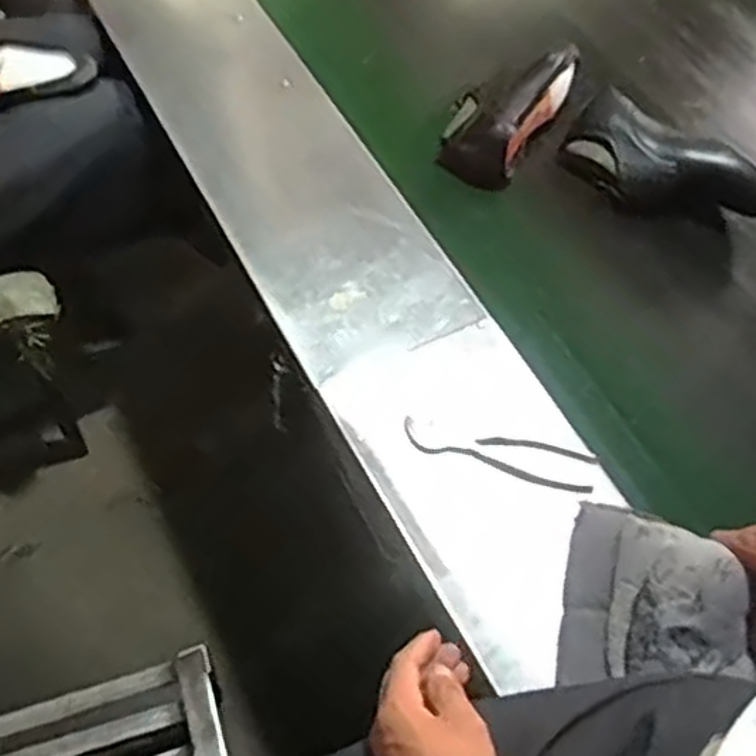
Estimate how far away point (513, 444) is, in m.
0.900
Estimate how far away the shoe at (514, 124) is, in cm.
116.1
